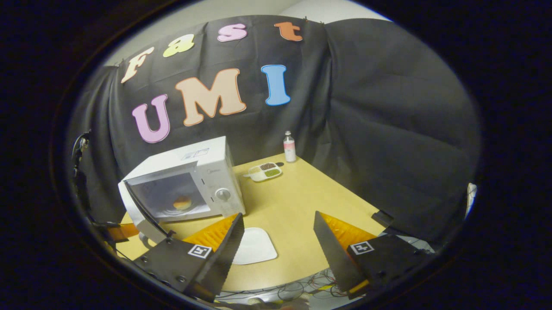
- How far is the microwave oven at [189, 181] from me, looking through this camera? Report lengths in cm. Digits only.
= 54.1
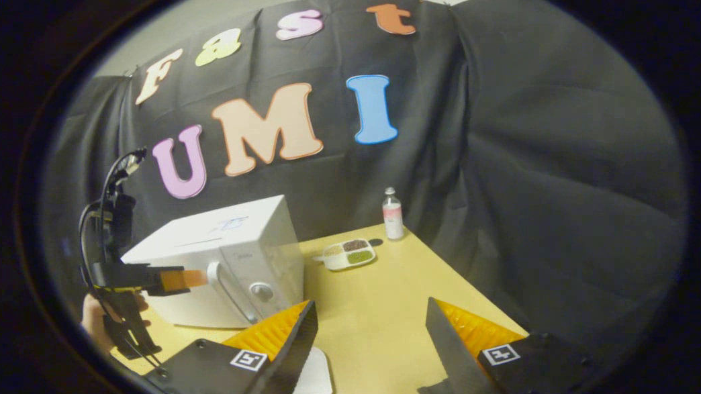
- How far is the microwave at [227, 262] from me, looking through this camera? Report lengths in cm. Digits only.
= 30.6
